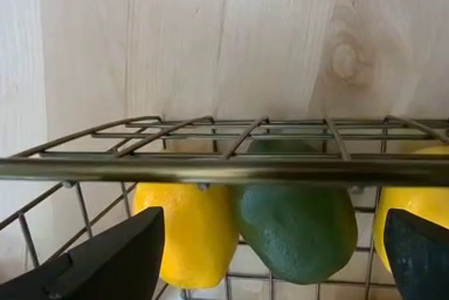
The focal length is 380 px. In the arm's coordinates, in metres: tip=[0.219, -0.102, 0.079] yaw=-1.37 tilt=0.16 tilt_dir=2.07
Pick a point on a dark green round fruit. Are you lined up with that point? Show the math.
Dark green round fruit: pixel (296, 218)
Spot straight below the gripper: (275, 128)
Gap right in the picture ≈ 0.011 m
Gap up in the picture ≈ -0.025 m
Picture right, in the arm's axes = (cos(yaw), sin(yaw)) = (cos(-1.37), sin(-1.37)) = (0.199, -0.980)
Picture up, in the arm's axes = (-sin(yaw), cos(yaw)) = (0.980, 0.199)
Move = gap right · picture right + gap up · picture up = 0.011 · (0.199, -0.980) + (-0.025) · (0.980, 0.199) = (-0.022, -0.016) m
Target = tip + move = (0.219, -0.102) + (-0.022, -0.016) = (0.197, -0.118) m
Distance to move = √((-0.022)² + (-0.016)²) = 0.027 m
Lined up (within 0.02 m)? 0.027 ≥ 0.02, so no
